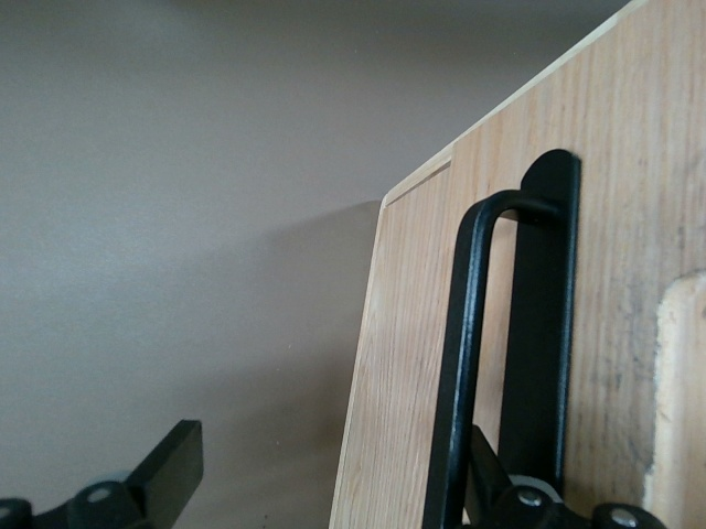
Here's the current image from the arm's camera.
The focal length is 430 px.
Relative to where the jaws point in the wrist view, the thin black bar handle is 0.077 metres up.
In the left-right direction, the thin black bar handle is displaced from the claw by 0.067 metres right.
